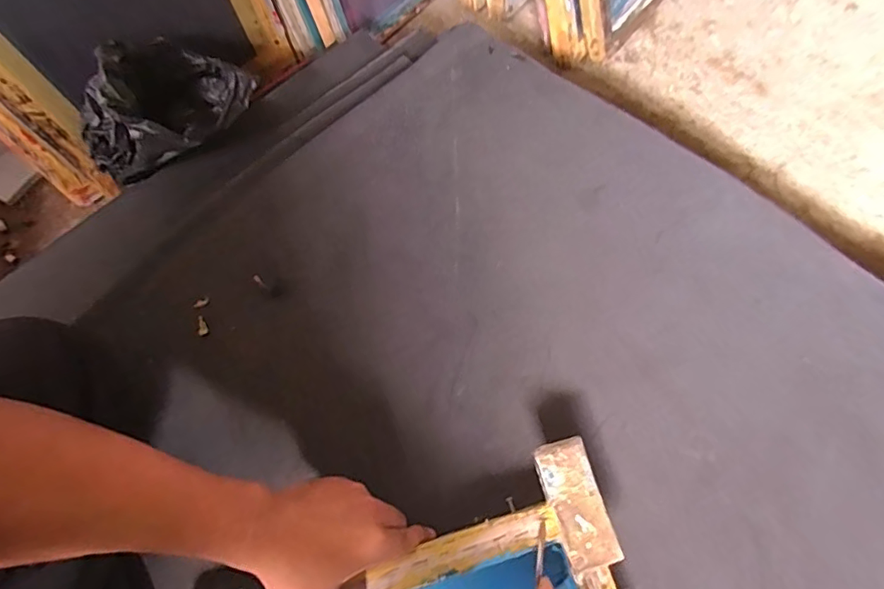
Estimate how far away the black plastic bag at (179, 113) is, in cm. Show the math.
Opposite edges: (83, 96), (255, 96)
True size: about 20.6 cm
Size in the image = 255 - 83 = 172 px
Focal length: about 530 px
Depth = focal length * true size / size in the image = 530 * 20.6 / 172 = 63.5 cm
